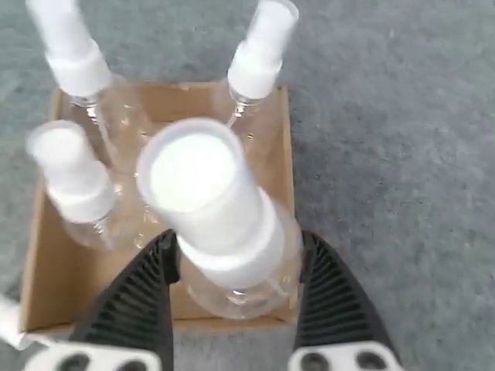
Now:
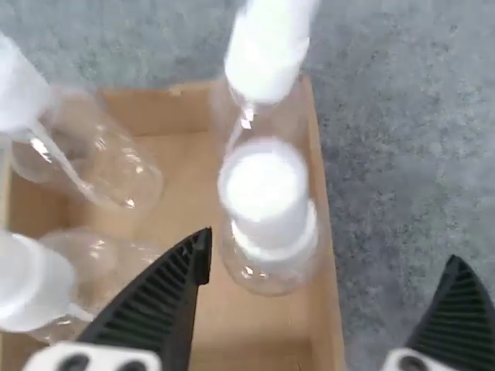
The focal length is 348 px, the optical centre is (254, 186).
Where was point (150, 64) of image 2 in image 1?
[157, 63]
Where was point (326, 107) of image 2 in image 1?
[299, 111]
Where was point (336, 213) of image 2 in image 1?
[300, 194]
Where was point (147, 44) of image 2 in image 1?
[155, 46]
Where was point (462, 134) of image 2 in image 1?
[402, 141]
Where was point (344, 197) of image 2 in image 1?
[307, 182]
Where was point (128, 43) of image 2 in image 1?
[139, 44]
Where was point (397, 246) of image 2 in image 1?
[345, 222]
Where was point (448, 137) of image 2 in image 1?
[391, 143]
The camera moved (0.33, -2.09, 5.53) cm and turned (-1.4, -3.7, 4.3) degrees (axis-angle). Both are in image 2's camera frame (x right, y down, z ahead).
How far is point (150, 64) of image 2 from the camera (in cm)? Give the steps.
Same point in image 1: (157, 63)
Lens distortion: small
Corrected for the turn = (157, 63) rotated by (1.4, 3.7, -4.3) degrees = (171, 62)
Parallax in x = 171 − 150 = 21 px
Pixels from centre = 171 − 254 = -83 px
Depth = (focal length × move right − pixels from centre × move ahead) ÷ parallax = (348 × 0.33 − (-83) × 5.53) ÷ 21 = (114.84 − (-458.99)) ÷ 21 = 573.83 ÷ 21 = 27.3 cm
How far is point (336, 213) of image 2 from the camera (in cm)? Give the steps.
Same point in image 1: (300, 194)
Lens distortion: small
Corrected for the turn = (300, 194) rotated by (1.4, 3.7, -4.3) degrees = (323, 181)
Parallax in y = 181 − 213 = -32 px
Pixels from centre = 181 − 186 = -5 px
Depth = (focal length × move down − pixels from centre × move ahead) ÷ parallax = (348 × (-2.09) − (-5) × 5.53) ÷ (-32) = (-727.32 − (-27.65)) ÷ (-32) = -699.67 ÷ (-32) = 21.9 cm
